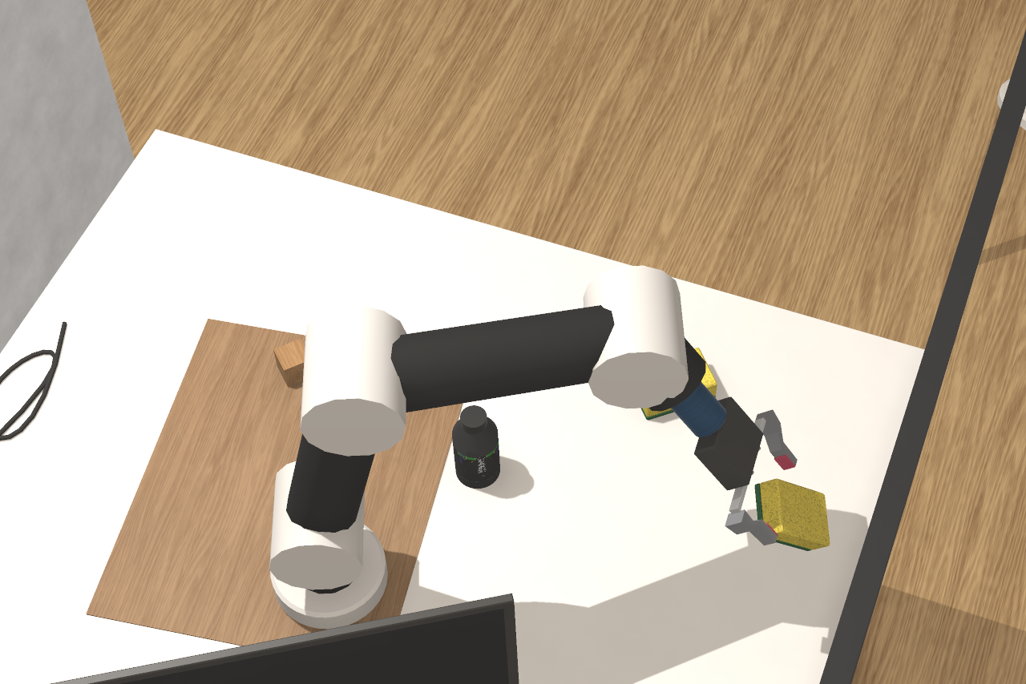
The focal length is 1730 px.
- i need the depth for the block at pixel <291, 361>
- 2.09 m
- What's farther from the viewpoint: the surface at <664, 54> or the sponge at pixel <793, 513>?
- the surface at <664, 54>
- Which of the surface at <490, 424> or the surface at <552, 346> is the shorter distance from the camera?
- the surface at <552, 346>
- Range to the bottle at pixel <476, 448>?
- 1.95 m
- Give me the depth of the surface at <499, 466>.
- 2.02 m
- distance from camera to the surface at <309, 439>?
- 1.62 m
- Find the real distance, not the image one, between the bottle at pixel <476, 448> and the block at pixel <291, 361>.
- 0.28 m
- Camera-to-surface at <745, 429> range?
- 1.80 m
